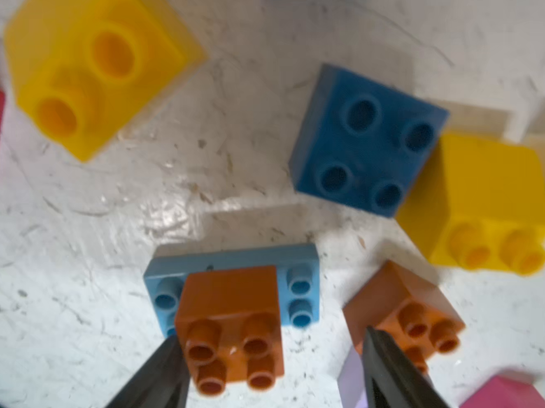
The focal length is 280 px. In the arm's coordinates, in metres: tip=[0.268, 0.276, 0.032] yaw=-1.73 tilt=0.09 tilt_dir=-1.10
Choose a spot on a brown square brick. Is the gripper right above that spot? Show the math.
Brown square brick: at (232, 316)
Spot straight below the gripper: (274, 351)
Offset right in the picture ≈ -0.012 m
Offset up in the picture ≈ 0.020 m
Picture right, in the arm's axes = (cos(yaw), sin(yaw)) = (cos(-1.73), sin(-1.73)) = (-0.159, -0.987)
Picture up, in the arm's axes = (-sin(yaw), cos(yaw)) = (0.987, -0.159)
Move = offset right * picture right + offset up * picture up = -0.012 * (-0.159, -0.987) + 0.020 * (0.987, -0.159) = (0.022, 0.009) m
Goal = tip + move = (0.268, 0.276) + (0.022, 0.009) = (0.290, 0.285) m
Length of the move = sqrt(0.022^2 + 0.009^2) = 0.024 m
Lined up (within 0.02 m)? 0.024 >= 0.02, so no
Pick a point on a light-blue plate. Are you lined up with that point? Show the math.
Light-blue plate: at (299, 291)
Spot straight below the gripper: (274, 351)
Offset right in the picture ≈ 0.010 m
Offset up in the picture ≈ 0.013 m
Picture right, in the arm's axes = (cos(yaw), sin(yaw)) = (cos(-1.73), sin(-1.73)) = (-0.159, -0.987)
Picture up, in the arm's axes = (-sin(yaw), cos(yaw)) = (0.987, -0.159)
Move = offset right * picture right + offset up * picture up = 0.010 * (-0.159, -0.987) + 0.013 * (0.987, -0.159) = (0.011, -0.012) m
Goal = tip + move = (0.268, 0.276) + (0.011, -0.012) = (0.279, 0.264) m
Length of the move = sqrt(0.011^2 + (-0.012)^2) = 0.016 m
Lined up (within 0.02 m)? 0.016 < 0.02, so yes
